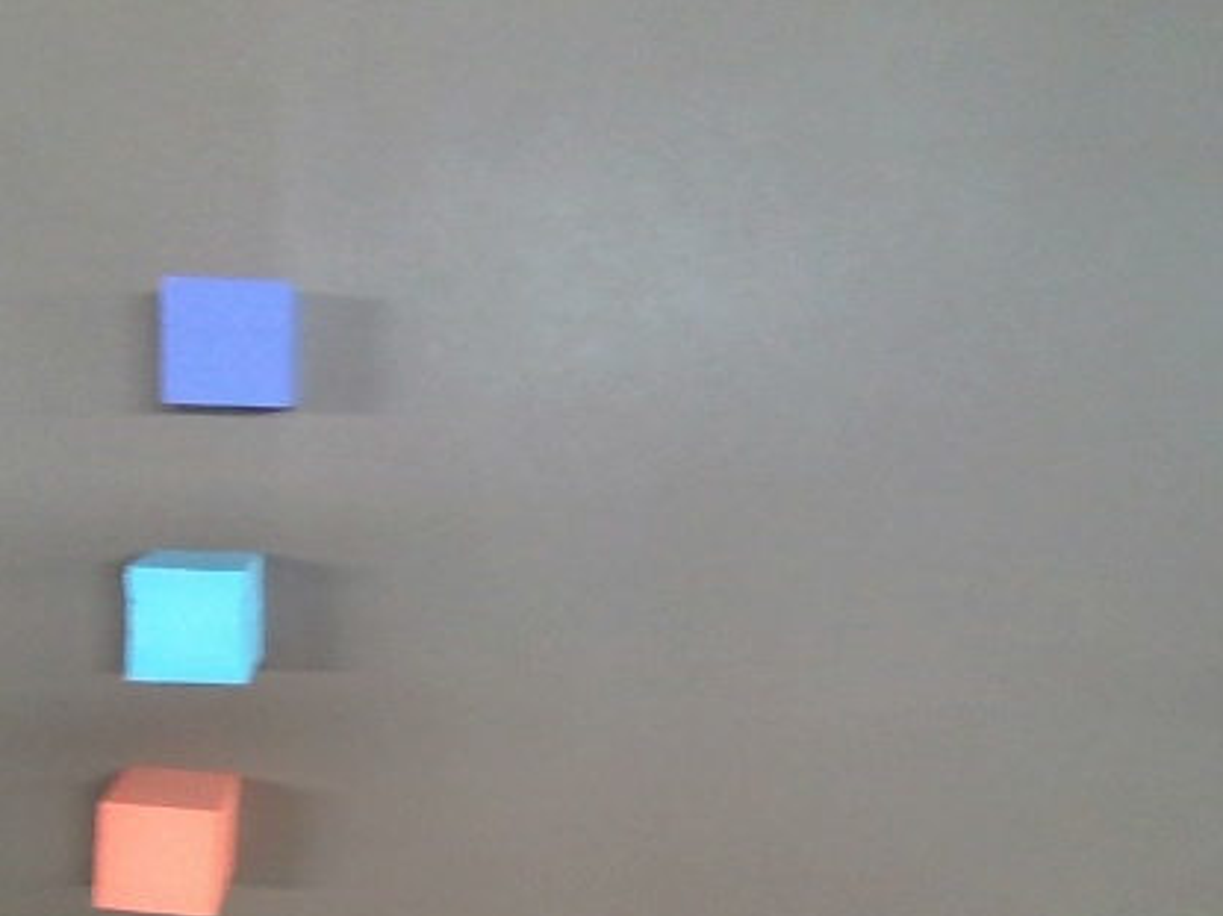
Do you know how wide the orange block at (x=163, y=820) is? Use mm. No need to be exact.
The orange block at (x=163, y=820): about 71 mm.
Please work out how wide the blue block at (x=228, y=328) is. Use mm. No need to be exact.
Best guess: 63 mm.
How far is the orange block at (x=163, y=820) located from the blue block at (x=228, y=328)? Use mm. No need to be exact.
Approximately 253 mm.
